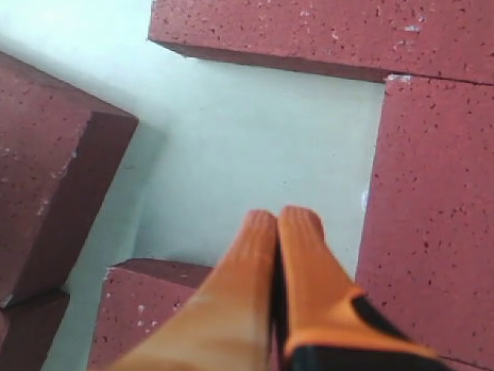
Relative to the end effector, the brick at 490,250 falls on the right.
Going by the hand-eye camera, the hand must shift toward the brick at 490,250 down.
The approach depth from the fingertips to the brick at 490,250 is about 3.4 in.
